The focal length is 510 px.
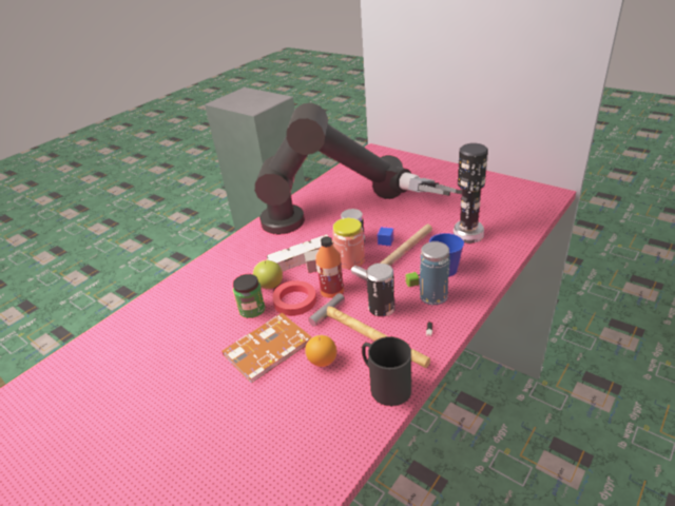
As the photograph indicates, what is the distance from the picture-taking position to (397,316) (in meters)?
1.252

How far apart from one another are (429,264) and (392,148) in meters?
0.933

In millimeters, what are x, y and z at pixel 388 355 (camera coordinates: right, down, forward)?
(107, 216, 1075)

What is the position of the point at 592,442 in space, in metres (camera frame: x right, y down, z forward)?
(0.958, 0.712, 1.928)

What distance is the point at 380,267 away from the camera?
3.994 ft

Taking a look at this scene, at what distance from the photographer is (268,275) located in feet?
4.369

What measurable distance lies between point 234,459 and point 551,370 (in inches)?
65.79

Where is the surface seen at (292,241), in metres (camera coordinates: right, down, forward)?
(-0.136, -0.034, 1.551)

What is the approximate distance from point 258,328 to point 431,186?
2.395ft

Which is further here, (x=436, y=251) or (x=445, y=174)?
(x=445, y=174)

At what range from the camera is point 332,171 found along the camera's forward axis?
1.904 metres

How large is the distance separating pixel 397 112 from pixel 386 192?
0.403 metres

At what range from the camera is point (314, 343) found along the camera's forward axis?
3.660 feet

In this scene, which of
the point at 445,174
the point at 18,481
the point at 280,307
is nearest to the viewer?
the point at 18,481

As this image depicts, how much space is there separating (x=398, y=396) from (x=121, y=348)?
2.242 ft

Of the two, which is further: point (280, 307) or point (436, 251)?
point (280, 307)

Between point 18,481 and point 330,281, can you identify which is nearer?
point 18,481

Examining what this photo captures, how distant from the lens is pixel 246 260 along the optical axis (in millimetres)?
1493

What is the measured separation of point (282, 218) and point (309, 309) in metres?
0.395

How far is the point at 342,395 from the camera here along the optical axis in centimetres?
107.4

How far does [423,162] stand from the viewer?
6.225 feet

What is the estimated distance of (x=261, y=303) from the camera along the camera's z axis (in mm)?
1278

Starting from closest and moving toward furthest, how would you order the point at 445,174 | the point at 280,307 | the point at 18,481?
the point at 18,481 → the point at 280,307 → the point at 445,174
